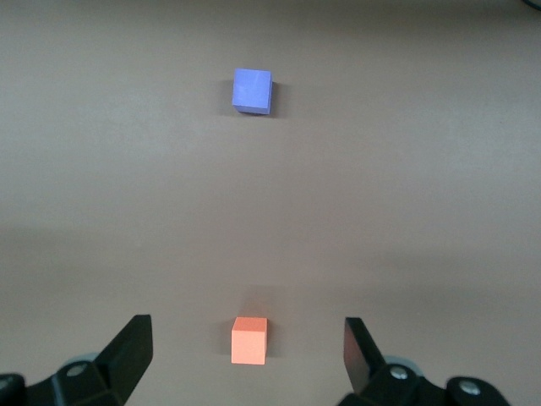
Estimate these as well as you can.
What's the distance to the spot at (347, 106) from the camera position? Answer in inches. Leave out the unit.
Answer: 23.5
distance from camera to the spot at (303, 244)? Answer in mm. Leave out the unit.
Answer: 625
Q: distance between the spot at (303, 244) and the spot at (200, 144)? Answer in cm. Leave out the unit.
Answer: 27.0
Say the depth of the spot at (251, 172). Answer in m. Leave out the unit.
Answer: 0.614
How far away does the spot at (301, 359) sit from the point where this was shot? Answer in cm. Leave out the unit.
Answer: 65.0
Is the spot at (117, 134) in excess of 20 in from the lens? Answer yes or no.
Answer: yes
